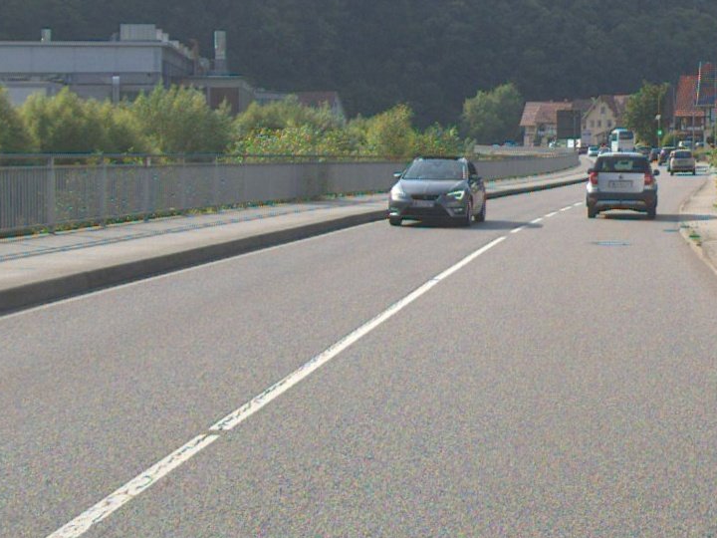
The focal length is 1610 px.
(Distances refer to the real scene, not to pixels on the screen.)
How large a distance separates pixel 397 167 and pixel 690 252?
30675mm

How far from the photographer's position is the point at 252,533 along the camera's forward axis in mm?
6829

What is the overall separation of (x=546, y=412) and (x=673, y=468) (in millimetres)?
1845

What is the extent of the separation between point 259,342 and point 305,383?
8.50ft

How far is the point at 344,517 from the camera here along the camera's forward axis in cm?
712

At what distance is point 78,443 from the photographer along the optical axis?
8977 mm

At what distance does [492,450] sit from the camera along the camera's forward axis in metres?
8.59

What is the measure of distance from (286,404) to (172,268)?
12273 millimetres

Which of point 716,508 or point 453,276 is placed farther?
point 453,276

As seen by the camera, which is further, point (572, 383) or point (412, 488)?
point (572, 383)

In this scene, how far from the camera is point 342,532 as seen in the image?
678 cm

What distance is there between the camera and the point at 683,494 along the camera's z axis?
7.47m

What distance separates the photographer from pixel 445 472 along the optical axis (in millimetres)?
8071

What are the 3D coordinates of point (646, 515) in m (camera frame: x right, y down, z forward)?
(1.25, 1.03, 6.98)

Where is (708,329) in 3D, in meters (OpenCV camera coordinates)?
(3.22, 0.55, 14.66)

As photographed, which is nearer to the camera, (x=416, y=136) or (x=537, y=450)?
(x=537, y=450)

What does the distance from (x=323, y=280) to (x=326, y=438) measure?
11357 mm

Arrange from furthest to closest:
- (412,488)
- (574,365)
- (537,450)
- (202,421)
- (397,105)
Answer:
1. (397,105)
2. (574,365)
3. (202,421)
4. (537,450)
5. (412,488)

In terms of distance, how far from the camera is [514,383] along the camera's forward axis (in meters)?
11.2

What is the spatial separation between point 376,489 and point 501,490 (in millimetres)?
584

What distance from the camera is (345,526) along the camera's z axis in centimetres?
686

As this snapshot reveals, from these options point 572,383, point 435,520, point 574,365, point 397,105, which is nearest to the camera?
point 435,520

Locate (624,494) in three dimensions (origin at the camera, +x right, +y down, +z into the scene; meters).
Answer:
(1.23, 1.00, 7.42)
